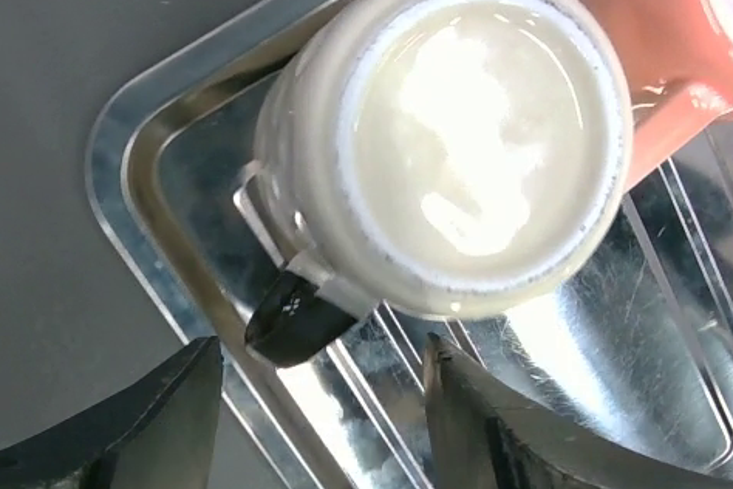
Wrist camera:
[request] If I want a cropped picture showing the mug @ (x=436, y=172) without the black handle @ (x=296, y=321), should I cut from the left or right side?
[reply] left
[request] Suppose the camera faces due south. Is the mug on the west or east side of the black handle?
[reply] west
